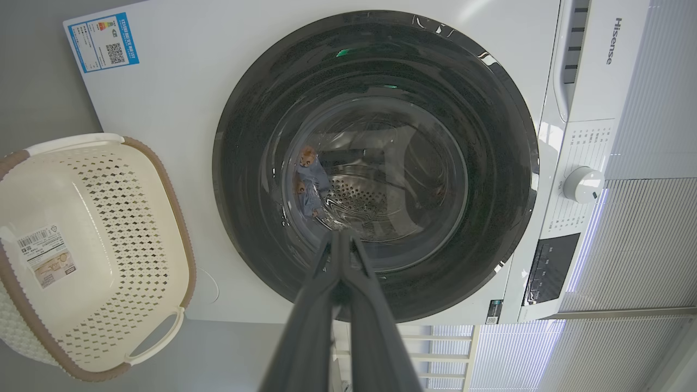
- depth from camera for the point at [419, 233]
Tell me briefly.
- 17.1 in from the camera.
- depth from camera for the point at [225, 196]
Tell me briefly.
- 15.1 in from the camera.
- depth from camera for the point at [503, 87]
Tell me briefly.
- 11.7 in from the camera.
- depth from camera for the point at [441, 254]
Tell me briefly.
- 16.3 in from the camera.
